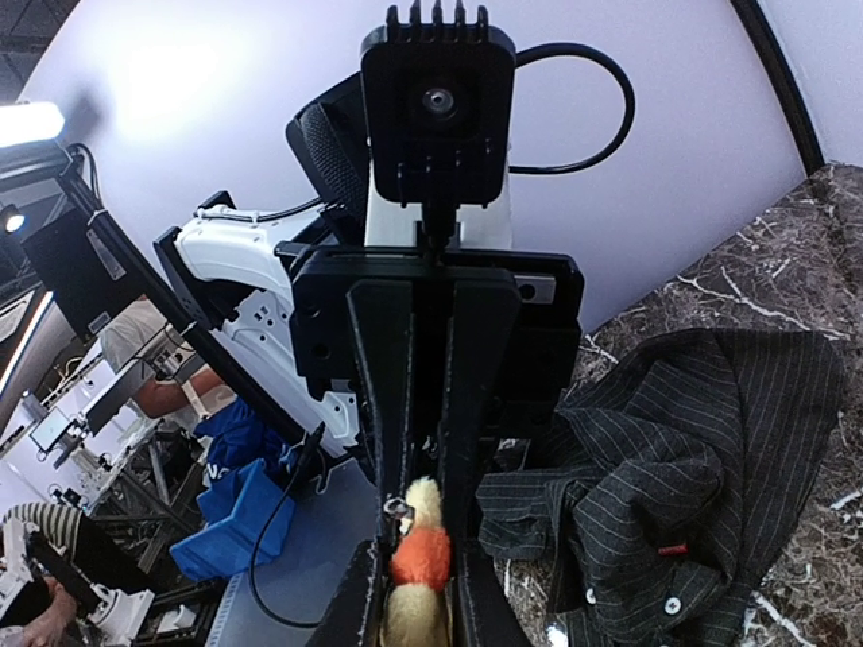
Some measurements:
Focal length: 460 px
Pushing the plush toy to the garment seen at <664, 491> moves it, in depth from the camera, farther
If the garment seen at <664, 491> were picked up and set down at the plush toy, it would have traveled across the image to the left.
